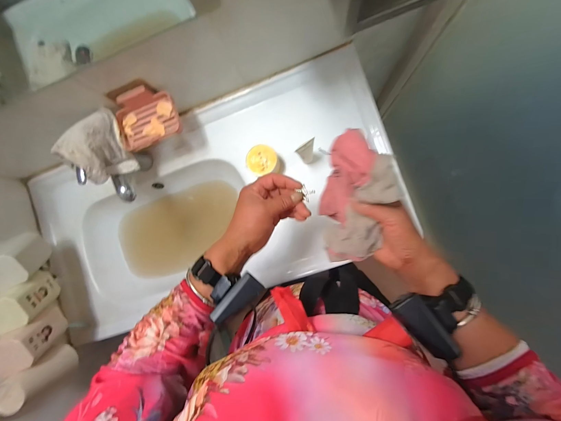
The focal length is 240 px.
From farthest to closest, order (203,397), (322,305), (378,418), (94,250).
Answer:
(94,250) → (322,305) → (203,397) → (378,418)

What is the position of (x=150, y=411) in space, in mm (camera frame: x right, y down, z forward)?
(-121, 188, 227)

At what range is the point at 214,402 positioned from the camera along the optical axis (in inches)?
7.61

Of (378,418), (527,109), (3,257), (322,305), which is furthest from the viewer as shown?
(527,109)

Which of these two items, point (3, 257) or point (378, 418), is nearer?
point (378, 418)

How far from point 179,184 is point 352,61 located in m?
0.527

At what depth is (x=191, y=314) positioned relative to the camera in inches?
11.81

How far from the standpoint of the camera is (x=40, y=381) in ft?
1.432

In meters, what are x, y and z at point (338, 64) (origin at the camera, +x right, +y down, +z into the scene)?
(0.129, -0.322, 0.538)

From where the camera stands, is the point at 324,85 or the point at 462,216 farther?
the point at 462,216

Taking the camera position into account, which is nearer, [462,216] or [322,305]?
[322,305]

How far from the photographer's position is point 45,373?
447 millimetres

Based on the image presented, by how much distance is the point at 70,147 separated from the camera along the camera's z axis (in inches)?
16.79

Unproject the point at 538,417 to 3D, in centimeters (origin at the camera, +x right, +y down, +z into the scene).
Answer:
(23.8, 19.1, 22.4)

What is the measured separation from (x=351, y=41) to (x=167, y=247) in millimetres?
715

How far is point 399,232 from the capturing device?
275mm

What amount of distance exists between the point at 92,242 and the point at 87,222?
0.058m

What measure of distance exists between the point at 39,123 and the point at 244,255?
0.680 meters

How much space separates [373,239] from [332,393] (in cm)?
17.8

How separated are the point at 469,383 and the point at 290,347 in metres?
0.202

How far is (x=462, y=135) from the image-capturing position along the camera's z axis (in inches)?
26.93

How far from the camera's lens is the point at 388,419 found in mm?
176

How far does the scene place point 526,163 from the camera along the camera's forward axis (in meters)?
0.525
